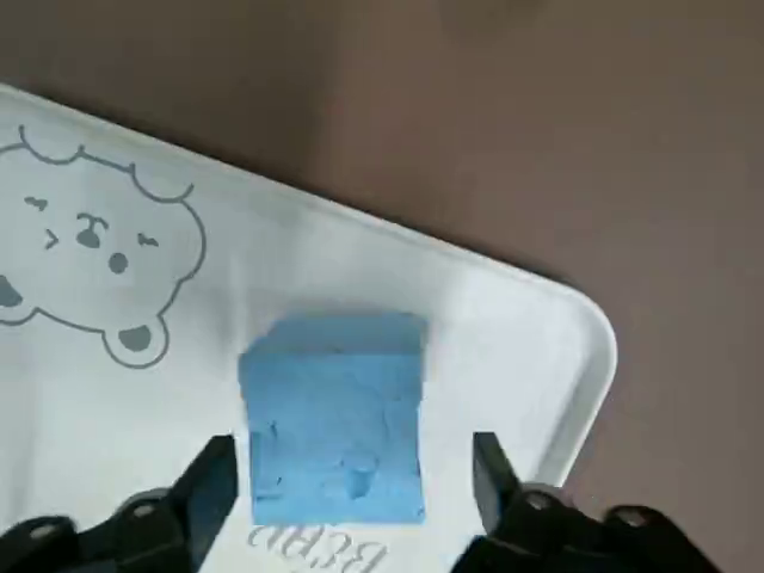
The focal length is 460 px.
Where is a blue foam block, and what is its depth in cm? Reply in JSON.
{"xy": [330, 382], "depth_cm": 14.6}
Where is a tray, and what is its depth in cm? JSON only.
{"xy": [152, 257], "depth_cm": 20.0}
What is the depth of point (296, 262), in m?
0.20
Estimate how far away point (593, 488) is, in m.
0.21
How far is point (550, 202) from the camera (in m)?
0.19
